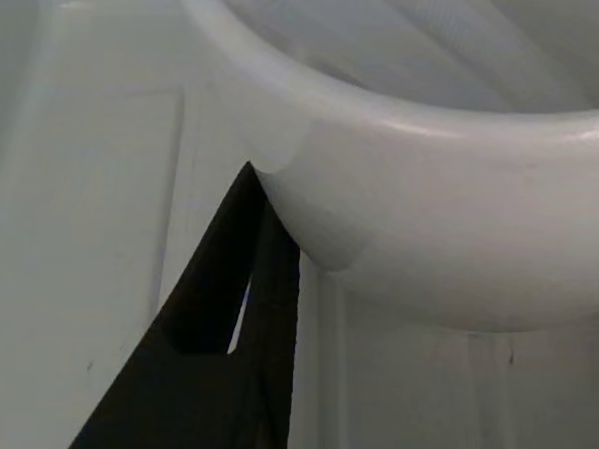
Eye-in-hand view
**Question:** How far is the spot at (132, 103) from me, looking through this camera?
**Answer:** It's roughly 18.1 cm from the lens.

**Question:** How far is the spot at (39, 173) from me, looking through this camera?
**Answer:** It's roughly 17.6 cm from the lens.

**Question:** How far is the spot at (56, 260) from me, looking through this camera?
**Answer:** It's roughly 16.4 cm from the lens.

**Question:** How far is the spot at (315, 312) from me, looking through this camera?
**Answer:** It's roughly 14.1 cm from the lens.

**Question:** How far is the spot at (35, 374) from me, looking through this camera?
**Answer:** It's roughly 15.1 cm from the lens.

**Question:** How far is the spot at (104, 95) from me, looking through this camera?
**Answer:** It's roughly 18.4 cm from the lens.

